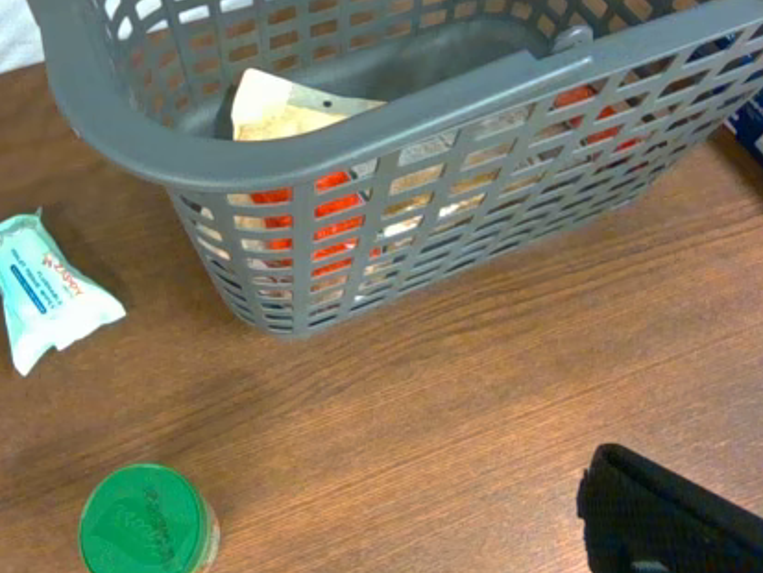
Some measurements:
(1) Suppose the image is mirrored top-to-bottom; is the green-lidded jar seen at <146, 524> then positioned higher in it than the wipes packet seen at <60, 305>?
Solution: Yes.
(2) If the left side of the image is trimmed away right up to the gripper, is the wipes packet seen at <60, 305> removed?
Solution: Yes.
